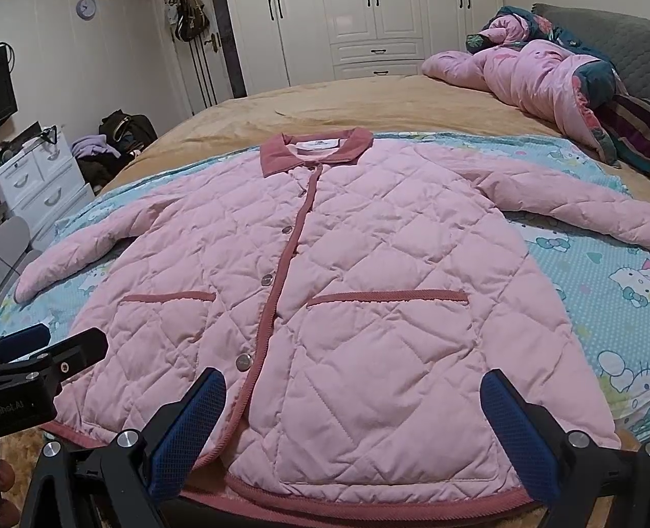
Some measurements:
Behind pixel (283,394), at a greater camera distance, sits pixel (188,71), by 2.493 m.
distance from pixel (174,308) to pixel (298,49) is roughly 2.709 m
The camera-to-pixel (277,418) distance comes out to 0.205 m.
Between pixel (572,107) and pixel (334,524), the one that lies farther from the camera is pixel (572,107).
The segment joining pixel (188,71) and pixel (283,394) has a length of 3.634 m.
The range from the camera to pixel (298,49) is 2.241 m.
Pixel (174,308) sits 0.301 m from the camera.
